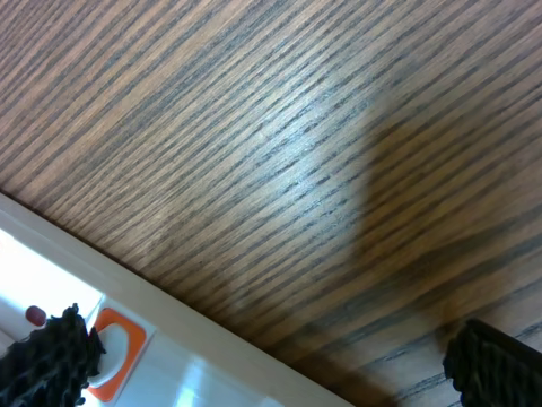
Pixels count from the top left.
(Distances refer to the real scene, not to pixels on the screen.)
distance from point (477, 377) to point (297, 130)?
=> Around 7.8cm.
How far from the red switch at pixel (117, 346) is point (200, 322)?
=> Around 2.4cm.
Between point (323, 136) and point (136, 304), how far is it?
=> Around 7.3cm.
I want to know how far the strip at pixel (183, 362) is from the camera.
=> Around 10.0cm.
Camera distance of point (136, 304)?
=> Around 10.7cm.
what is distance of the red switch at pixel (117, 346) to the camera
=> Around 10.2cm.
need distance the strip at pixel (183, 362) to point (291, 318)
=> Around 3.4cm.
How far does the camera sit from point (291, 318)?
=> Around 11.2cm.
